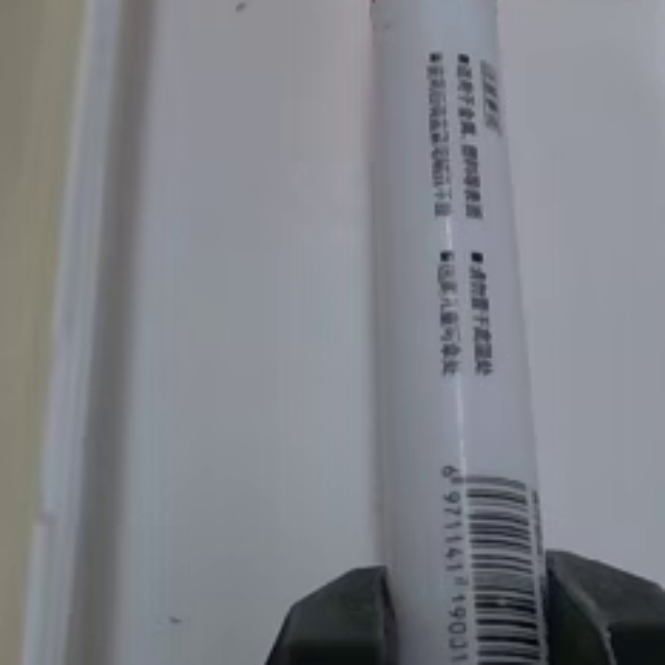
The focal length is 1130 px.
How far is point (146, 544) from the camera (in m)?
0.115
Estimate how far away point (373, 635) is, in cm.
8.1
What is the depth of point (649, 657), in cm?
7.5
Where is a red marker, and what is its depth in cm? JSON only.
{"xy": [464, 530], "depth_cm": 9.4}
